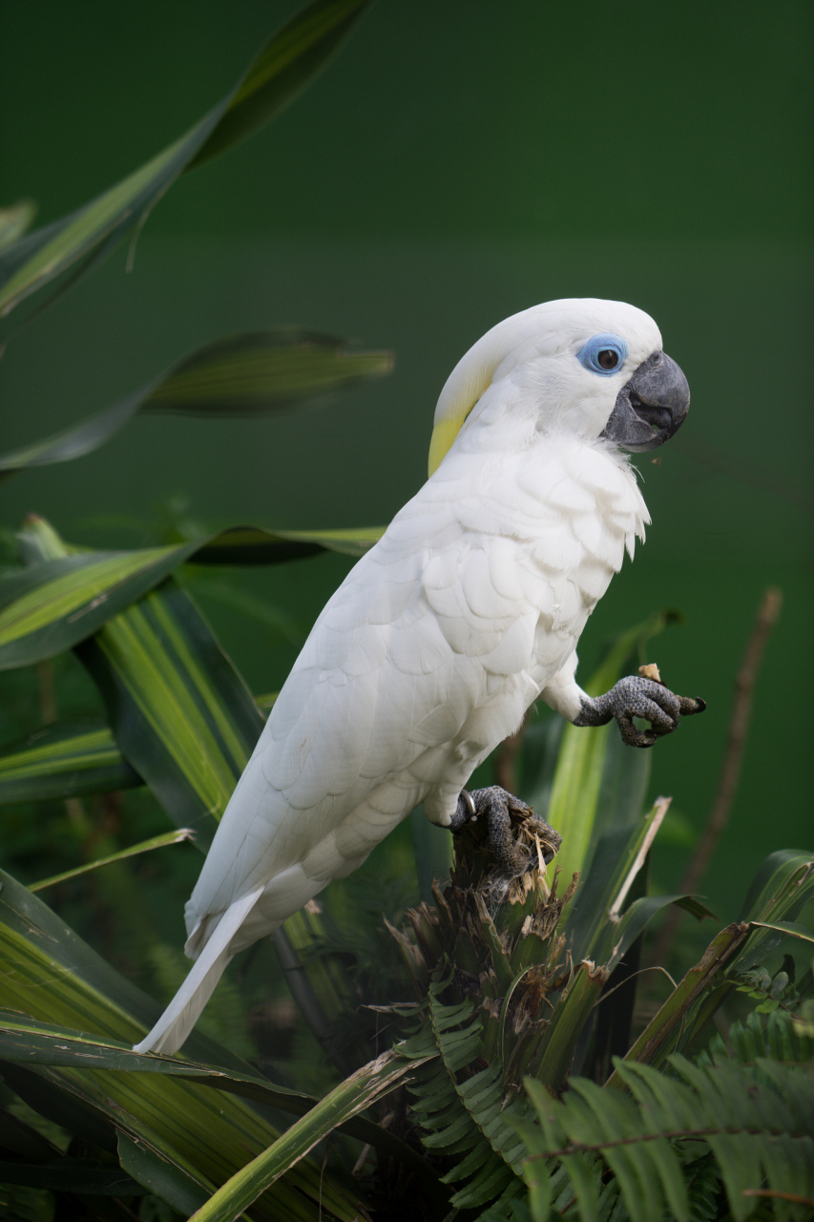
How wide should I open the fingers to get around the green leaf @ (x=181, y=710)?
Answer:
About 0.060 metres
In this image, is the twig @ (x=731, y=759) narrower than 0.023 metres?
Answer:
Yes
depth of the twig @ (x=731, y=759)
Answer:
About 0.663 metres
